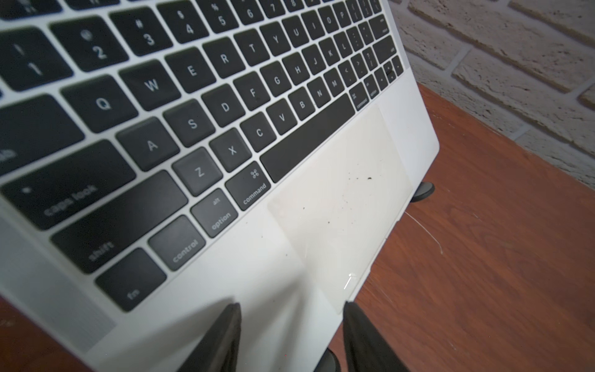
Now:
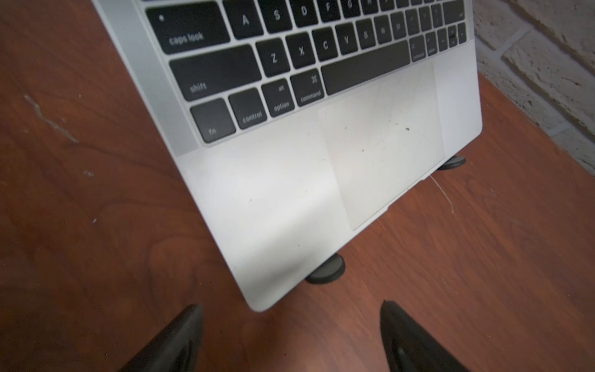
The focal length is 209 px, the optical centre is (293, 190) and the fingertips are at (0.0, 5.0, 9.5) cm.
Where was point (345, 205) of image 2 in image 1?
[323, 290]
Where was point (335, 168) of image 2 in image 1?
[303, 256]
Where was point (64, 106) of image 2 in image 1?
out of view
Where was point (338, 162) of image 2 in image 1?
[305, 248]
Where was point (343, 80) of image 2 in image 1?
[288, 159]
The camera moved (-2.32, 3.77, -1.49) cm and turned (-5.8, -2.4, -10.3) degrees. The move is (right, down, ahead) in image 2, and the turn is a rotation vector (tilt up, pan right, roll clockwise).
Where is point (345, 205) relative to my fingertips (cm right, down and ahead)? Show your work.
Same point in image 1: (323, 290)
Lens distortion: small
Corrected for the turn = (323, 290) rotated by (5.8, 2.4, 10.3) degrees = (315, 270)
Disparity in y = 270 - 205 = 65 px
Pixels from centre = 270 - 190 = 80 px
Depth = (focal length · move down - pixels from centre · move ahead) / disparity = (209 · 3.77 - 80 · (-1.49)) / 65 = (787.93 - (-119.2)) / 65 = 907.13 / 65 = 14.0 cm
Right of the camera = (x - centre x) · depth / focal length = (345 - 293) · 14.0 / 209 = 3.5 cm
Down from the camera = (y - centre y) · depth / focal length = (205 - 190) · 14.0 / 209 = 1.0 cm
Offset = (right, down, depth) - fingertips = (3.5, 1.0, 14.0) - (0.0, 5.0, 9.5) = (3.5, -4.0, 4.5) cm
Between the fingers? no
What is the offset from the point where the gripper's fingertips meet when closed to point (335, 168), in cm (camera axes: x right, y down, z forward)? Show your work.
Same point in image 1: (303, 256)
Lens distortion: small
Corrected for the turn = (303, 256) rotated by (5.8, 2.4, 10.3) degrees = (302, 235)
Disparity in y = 235 - 168 = 67 px
Pixels from centre = 235 - 190 = 45 px
Depth = (focal length · move down - pixels from centre · move ahead) / disparity = (209 · 3.77 - 45 · (-1.49)) / 67 = (787.93 - (-67.05)) / 67 = 854.98 / 67 = 12.8 cm
Right of the camera = (x - centre x) · depth / focal length = (335 - 293) · 12.8 / 209 = 2.6 cm
Down from the camera = (y - centre y) · depth / focal length = (168 - 190) · 12.8 / 209 = -1.3 cm
Offset = (right, down, depth) - fingertips = (2.6, -1.3, 12.8) - (0.0, 5.0, 9.5) = (2.6, -6.3, 3.3) cm
Between the fingers? no
